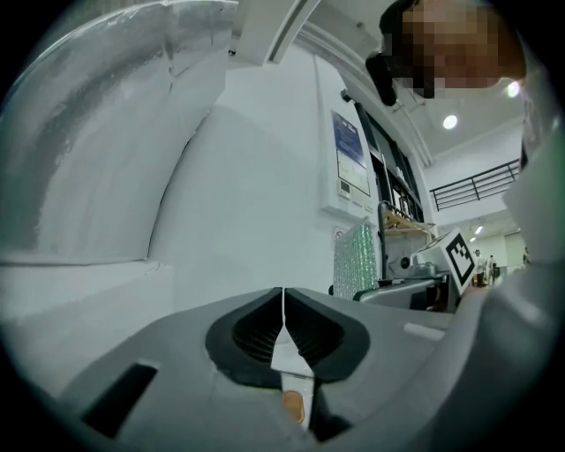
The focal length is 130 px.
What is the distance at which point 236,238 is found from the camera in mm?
400

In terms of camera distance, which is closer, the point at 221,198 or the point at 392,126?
the point at 221,198

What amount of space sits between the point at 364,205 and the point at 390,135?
4.213m

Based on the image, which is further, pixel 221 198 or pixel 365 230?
pixel 221 198

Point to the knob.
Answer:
(293,404)

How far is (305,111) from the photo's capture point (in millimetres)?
704

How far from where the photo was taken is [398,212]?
89.8 centimetres

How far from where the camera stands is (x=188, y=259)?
1.056ft

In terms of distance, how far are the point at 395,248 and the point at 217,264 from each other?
4.161ft

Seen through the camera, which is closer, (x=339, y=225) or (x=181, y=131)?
(x=181, y=131)

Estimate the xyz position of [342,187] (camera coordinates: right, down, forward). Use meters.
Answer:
(0.302, -0.185, 0.632)

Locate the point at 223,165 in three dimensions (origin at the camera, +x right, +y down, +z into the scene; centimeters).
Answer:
(-20.8, -20.5, 42.1)

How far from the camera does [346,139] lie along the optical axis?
2.531ft

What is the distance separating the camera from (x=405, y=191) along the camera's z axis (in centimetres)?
210.0

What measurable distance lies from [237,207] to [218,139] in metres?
0.286

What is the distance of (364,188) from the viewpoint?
2.406ft

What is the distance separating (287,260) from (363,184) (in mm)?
664

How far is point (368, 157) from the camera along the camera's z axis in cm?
87.9
